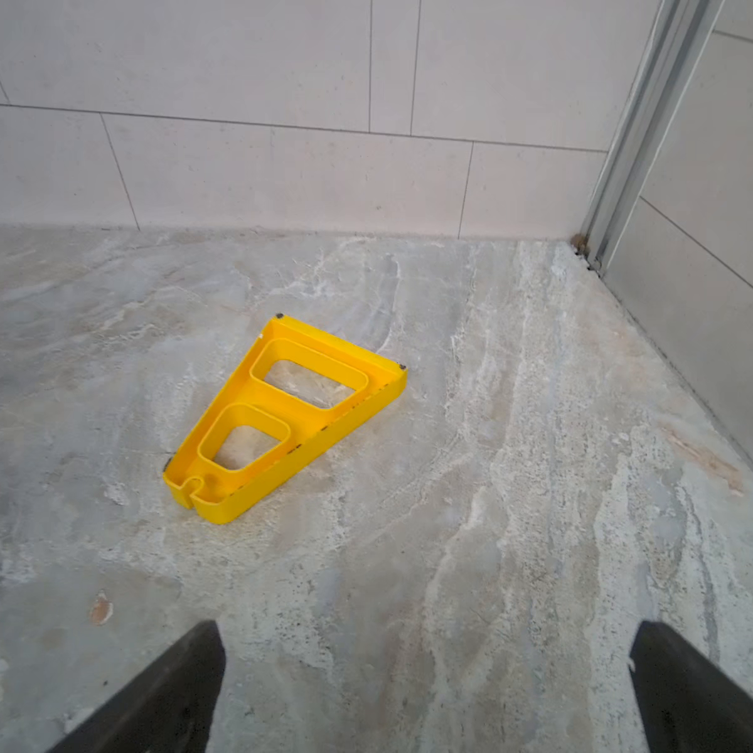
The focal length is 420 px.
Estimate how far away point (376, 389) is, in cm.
25.9
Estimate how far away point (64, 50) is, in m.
0.31
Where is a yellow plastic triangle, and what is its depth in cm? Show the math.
Position in the image: (285, 416)
Edges: (216, 523), (346, 341)
Size in the image = sqrt((346 - 216)^2 + (523 - 341)^2) = 224 px
Physical size ≈ 12.3 cm
Depth = focal length * physical size / size in the image = 420 * 12.3 / 224 = 23.1 cm
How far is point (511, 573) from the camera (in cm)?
19.9
